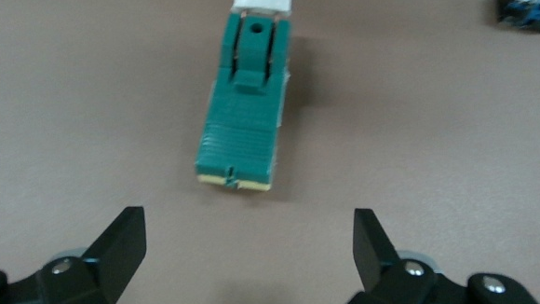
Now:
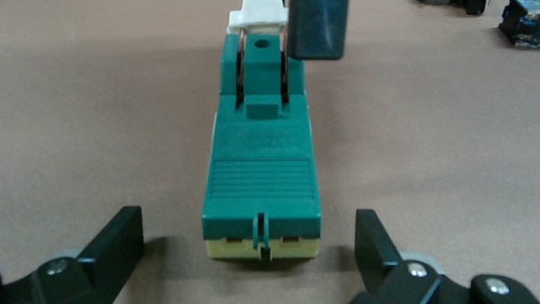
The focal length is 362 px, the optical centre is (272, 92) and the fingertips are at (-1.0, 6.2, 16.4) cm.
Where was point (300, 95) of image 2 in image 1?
[279, 75]
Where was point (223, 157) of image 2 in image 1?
[214, 122]
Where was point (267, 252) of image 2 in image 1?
[236, 185]
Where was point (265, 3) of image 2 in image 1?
out of view
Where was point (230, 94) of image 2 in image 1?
[226, 67]
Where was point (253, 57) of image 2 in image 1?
[246, 42]
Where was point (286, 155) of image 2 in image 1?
[257, 126]
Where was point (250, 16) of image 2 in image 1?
[253, 0]
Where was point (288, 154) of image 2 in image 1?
[258, 125]
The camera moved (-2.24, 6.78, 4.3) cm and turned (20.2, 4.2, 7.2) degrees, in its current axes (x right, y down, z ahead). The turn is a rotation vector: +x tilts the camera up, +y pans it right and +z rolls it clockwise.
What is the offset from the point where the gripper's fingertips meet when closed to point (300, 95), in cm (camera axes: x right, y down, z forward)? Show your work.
In image 1: (279, 75)
Lens distortion: small
With the camera's turn undone = (279, 75) rotated by (-20.2, -4.2, -7.2) degrees = (258, 207)
Shift in y = 207 - 95 = 112 px
Pixels from centre = 207 - 92 = 115 px
Depth = (focal length * move down - pixels from centre * move ahead) / shift = (362 * 6.78 - 115 * 4.3) / 112 = (2454.36 - 494.5) / 112 = 1959.86 / 112 = 17.5 cm
Right of the camera = (x - centre x) * depth / focal length = (300 - 272) * 17.5 / 362 = 1.4 cm
Down from the camera = (y - centre y) * depth / focal length = (95 - 92) * 17.5 / 362 = 0.1 cm
Offset = (right, down, depth) - fingertips = (1.4, 0.1, 17.5) - (-1.0, 6.2, 16.4) = (2.4, -6.1, 1.1) cm
Would closing now pinch that exact spot? no
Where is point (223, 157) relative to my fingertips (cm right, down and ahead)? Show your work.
In image 1: (214, 122)
Lens distortion: small
With the camera's turn undone = (214, 122) rotated by (-20.2, -4.2, -7.2) degrees = (192, 272)
Shift in y = 272 - 157 = 115 px
Pixels from centre = 272 - 92 = 180 px
Depth = (focal length * move down - pixels from centre * move ahead) / shift = (362 * 6.78 - 180 * 4.3) / 115 = (2454.36 - 774) / 115 = 1680.36 / 115 = 14.6 cm
Right of the camera = (x - centre x) * depth / focal length = (223 - 272) * 14.6 / 362 = -2.0 cm
Down from the camera = (y - centre y) * depth / focal length = (157 - 92) * 14.6 / 362 = 2.6 cm
Offset = (right, down, depth) - fingertips = (-2.0, 2.6, 14.6) - (-1.0, 6.2, 16.4) = (-1.0, -3.6, -1.8) cm
Would closing now pinch that exact spot? no
